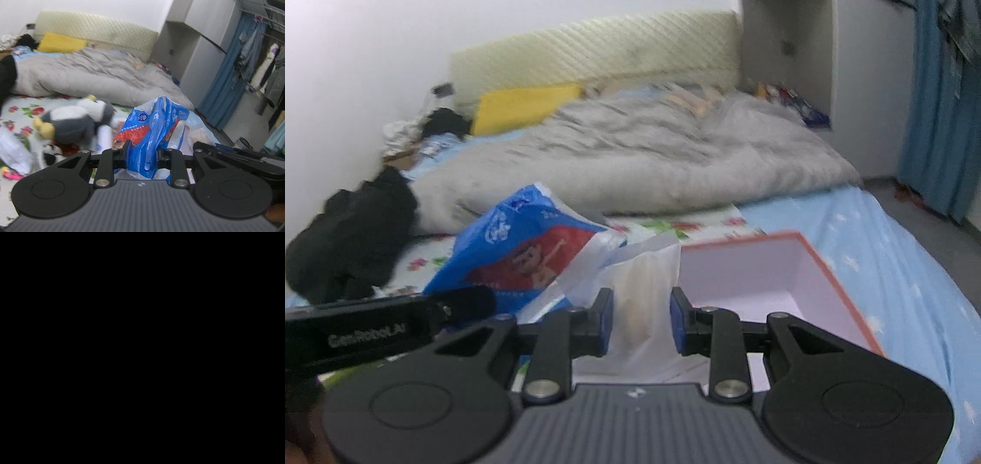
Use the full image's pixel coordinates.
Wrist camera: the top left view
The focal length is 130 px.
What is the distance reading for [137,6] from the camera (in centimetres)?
149.6

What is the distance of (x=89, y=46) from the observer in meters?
1.527

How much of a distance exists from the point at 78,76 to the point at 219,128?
230.3 centimetres

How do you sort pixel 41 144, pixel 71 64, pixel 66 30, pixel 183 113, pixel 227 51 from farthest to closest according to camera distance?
pixel 227 51
pixel 66 30
pixel 71 64
pixel 41 144
pixel 183 113

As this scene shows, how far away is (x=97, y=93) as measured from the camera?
2.100 feet

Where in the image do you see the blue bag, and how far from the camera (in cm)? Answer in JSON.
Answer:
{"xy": [157, 128], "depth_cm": 14.2}

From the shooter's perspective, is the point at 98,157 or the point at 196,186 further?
the point at 98,157

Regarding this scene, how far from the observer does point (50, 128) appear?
0.303 meters

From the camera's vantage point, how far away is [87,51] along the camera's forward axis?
98.5 centimetres

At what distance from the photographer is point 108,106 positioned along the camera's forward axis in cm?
51.3

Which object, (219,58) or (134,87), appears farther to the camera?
(219,58)

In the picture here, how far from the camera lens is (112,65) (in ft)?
3.109

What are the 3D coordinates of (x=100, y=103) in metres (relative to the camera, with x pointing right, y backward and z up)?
(-0.159, -0.496, 0.034)

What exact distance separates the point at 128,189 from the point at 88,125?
0.408 m

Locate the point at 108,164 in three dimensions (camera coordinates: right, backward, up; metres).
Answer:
(-0.020, -0.076, -0.032)

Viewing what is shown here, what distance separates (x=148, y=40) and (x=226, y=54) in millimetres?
1394

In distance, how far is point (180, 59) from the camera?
1.940 metres

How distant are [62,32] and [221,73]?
261.7 cm
